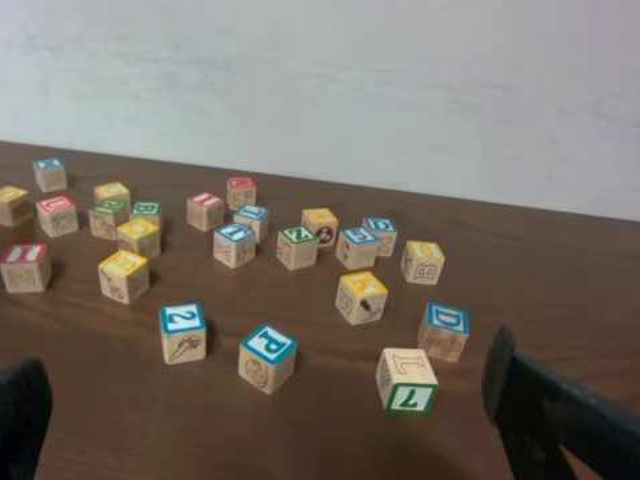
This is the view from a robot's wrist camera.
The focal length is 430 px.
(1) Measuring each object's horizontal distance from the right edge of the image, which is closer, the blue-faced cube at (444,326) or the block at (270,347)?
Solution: the blue-faced cube
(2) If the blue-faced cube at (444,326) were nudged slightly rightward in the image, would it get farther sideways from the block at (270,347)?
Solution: yes
